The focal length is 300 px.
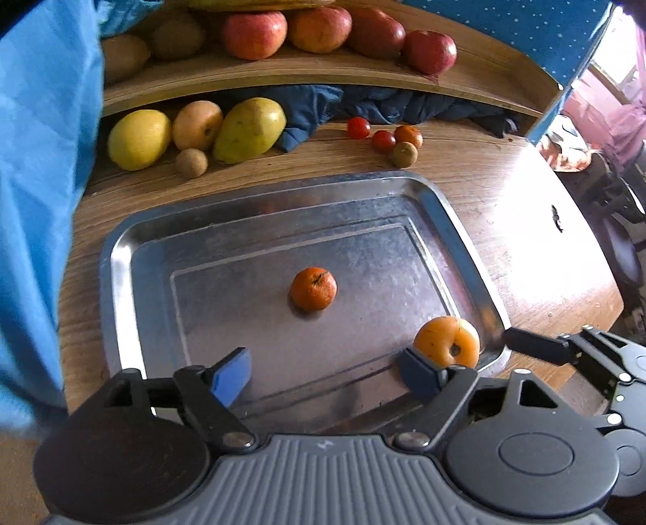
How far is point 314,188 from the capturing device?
0.773 feet

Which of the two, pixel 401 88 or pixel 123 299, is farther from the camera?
pixel 401 88

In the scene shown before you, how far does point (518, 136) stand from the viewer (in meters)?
0.41

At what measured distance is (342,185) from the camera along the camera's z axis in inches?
9.62

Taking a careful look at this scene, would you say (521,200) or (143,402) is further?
(521,200)

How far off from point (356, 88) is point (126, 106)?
227 mm

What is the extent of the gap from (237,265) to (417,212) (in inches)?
6.66

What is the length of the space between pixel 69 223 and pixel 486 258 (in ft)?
1.23

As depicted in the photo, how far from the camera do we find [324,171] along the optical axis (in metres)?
0.27

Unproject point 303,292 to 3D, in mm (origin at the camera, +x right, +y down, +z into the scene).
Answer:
(-13, 7, 192)

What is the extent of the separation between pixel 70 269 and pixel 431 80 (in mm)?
414

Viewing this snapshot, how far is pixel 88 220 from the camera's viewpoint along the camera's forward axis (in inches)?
7.69

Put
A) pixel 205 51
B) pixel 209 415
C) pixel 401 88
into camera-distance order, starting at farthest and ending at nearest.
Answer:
1. pixel 401 88
2. pixel 205 51
3. pixel 209 415

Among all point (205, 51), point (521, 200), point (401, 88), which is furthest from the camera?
point (521, 200)

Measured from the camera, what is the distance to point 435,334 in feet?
0.59

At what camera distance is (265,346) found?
0.19 m

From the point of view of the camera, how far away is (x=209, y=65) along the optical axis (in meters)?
0.21

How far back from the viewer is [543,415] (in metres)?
0.06

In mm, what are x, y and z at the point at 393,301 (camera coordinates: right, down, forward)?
(53, 16, 225)

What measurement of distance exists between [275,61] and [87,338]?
0.29m

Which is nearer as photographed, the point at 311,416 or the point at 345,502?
the point at 345,502

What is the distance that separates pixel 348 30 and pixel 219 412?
1.092 feet

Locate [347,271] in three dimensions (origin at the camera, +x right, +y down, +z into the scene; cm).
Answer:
(1.7, -0.7, 22.6)
